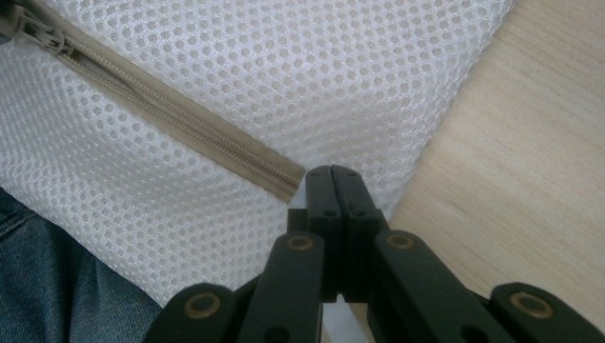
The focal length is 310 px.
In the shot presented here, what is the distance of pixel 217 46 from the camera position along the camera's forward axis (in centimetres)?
11.1

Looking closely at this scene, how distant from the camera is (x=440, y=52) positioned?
0.103 m

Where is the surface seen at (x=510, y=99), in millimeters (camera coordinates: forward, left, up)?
(103, -69, 24)

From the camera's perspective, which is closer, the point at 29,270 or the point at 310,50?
the point at 310,50

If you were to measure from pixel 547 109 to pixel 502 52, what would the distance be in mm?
24

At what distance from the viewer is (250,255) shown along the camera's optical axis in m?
0.100

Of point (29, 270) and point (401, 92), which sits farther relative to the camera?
point (29, 270)

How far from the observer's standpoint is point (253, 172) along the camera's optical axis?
0.103 metres

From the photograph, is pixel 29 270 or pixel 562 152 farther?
pixel 29 270

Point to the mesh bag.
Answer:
(286, 70)

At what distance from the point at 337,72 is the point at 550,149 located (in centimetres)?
7.4

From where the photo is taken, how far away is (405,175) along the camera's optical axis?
10.5 cm

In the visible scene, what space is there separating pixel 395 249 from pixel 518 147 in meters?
0.074

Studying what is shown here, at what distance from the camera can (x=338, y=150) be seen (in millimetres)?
102

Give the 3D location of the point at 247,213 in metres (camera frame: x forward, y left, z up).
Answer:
(0.106, 0.019, -0.014)

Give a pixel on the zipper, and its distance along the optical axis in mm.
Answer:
[164, 110], 112 mm

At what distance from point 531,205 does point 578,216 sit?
1.4cm

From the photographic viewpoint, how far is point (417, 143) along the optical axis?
4.09 inches

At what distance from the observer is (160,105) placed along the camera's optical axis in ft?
0.367
